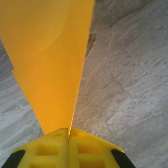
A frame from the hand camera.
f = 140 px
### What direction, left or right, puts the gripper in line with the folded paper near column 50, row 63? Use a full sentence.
With the gripper as reference, the folded paper near column 50, row 63 sits to the left.

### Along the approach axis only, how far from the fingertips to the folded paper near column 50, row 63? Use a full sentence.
Measured along the approach axis, the fingertips are short of the folded paper near column 50, row 63 by 30 mm.

